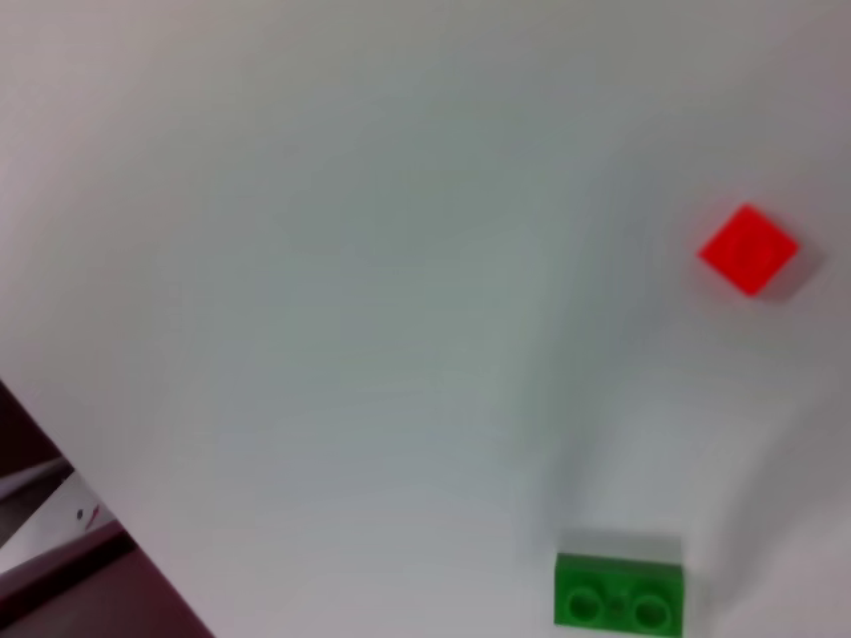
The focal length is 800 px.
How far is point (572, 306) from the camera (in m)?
0.210
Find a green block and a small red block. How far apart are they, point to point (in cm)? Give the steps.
Green block: pixel (613, 594), depth ≈ 20.7 cm
Small red block: pixel (749, 251), depth ≈ 19.4 cm
Offset across the image ≈ 9.1 cm
Depth offset = 20.7 − 19.4 = 1.3 cm
Total distance = √(offset across the image² + depth offset²) = √(9.1² + 1.3²) = 9.2 cm
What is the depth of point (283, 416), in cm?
23.2
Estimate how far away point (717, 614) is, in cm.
20.9
